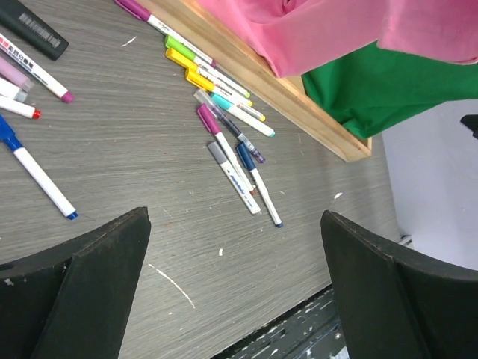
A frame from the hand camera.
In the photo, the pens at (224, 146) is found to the left of the gripper.
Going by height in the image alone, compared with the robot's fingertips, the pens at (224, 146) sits higher.
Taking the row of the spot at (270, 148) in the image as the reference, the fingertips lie below it.
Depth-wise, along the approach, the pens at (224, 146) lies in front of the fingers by 20.0 centimeters.
